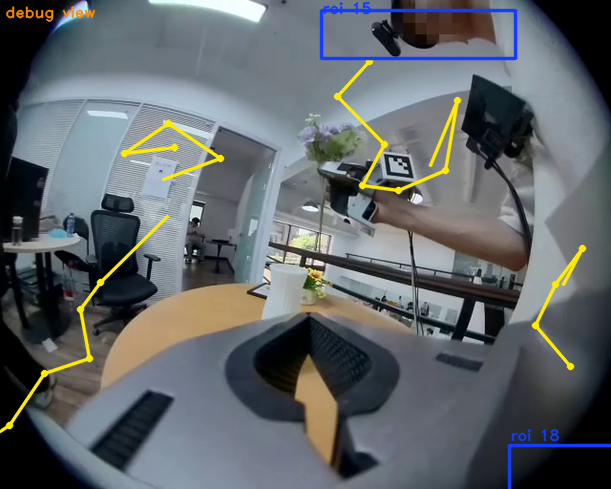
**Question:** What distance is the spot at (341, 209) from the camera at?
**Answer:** 31.2 cm

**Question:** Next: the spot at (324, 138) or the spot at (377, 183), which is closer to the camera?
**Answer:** The spot at (377, 183)

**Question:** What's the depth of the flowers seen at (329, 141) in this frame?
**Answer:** 27.2 cm

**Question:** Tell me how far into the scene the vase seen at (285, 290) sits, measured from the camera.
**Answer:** 25.8 cm

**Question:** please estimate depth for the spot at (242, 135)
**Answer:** 146.7 cm

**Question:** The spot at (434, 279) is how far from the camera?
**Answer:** 53.8 cm

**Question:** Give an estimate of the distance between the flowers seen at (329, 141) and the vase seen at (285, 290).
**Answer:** 32.4 cm

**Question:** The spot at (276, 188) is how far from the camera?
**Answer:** 183.6 cm

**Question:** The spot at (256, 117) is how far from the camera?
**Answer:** 151.9 cm

